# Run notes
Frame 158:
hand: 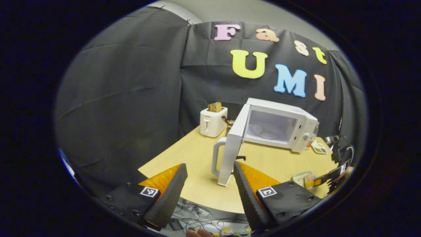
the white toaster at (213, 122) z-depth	0.616 m
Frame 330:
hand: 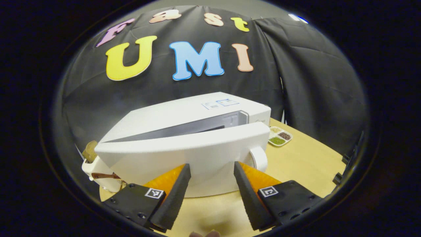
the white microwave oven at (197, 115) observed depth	0.223 m
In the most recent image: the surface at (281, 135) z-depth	0.467 m
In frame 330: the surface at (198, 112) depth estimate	0.238 m
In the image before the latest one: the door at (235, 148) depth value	0.234 m
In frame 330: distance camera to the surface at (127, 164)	0.122 m
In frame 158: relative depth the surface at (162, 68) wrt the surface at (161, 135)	-0.139 m
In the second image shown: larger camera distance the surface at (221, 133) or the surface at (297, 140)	the surface at (297, 140)
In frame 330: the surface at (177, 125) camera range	0.186 m
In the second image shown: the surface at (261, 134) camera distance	0.144 m
